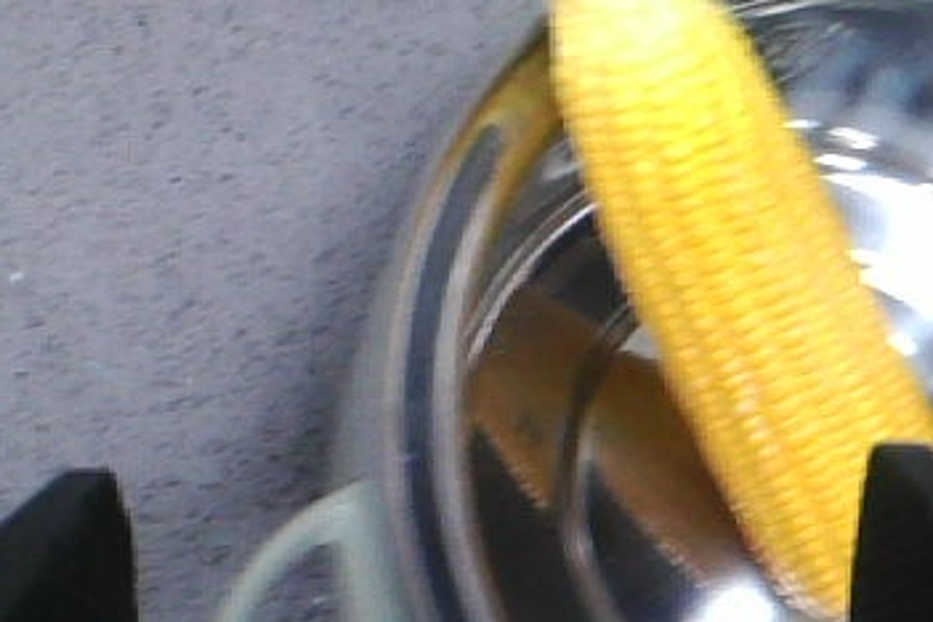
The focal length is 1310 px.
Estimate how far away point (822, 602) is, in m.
0.299
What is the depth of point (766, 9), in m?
0.301
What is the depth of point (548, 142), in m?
0.283
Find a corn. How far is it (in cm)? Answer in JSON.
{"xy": [719, 216], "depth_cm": 26.2}
